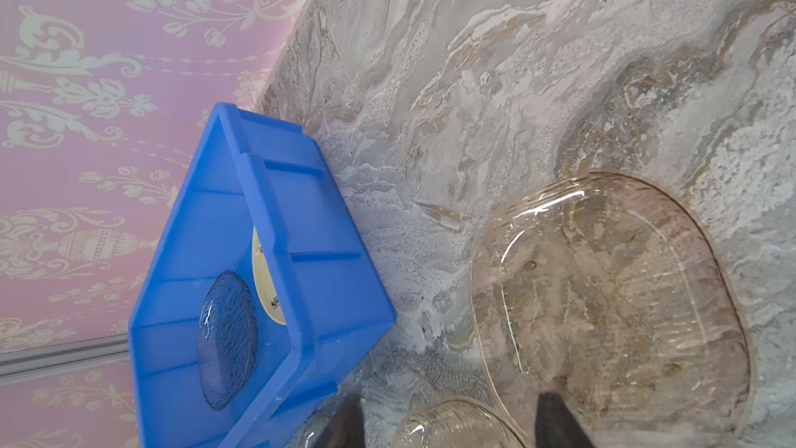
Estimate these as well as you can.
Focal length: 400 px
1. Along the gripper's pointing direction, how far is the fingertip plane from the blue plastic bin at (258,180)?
21.7 cm ahead.
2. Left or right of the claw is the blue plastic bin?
Easy: left.
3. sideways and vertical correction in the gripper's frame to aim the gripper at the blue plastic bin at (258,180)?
It's 14.3 cm to the left and 4.5 cm down.
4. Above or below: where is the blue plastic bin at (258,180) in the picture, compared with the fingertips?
The blue plastic bin at (258,180) appears above the fingertips in the picture.
